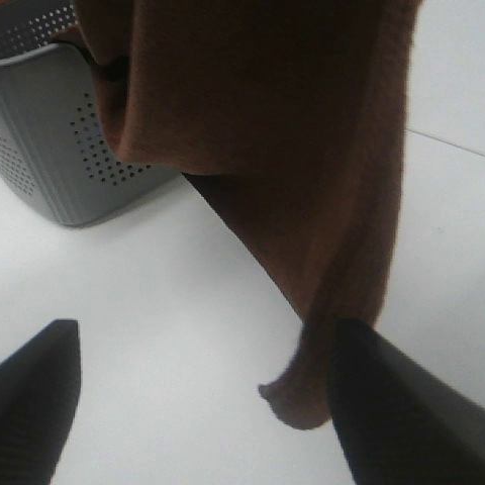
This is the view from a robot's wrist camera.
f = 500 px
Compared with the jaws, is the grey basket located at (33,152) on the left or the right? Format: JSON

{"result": "left"}

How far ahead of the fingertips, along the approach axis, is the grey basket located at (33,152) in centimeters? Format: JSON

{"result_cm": 31.2}

